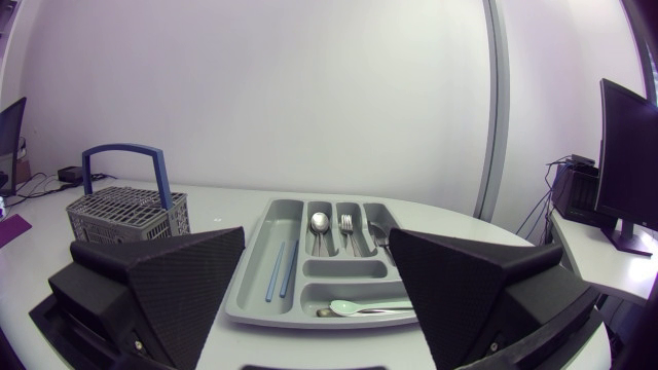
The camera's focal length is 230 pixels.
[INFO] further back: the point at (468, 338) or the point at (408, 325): The point at (408, 325).
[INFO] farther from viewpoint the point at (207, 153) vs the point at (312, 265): The point at (207, 153).
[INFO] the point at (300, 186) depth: 816 millimetres.
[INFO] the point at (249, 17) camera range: 666 millimetres.
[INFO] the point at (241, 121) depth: 758 millimetres.
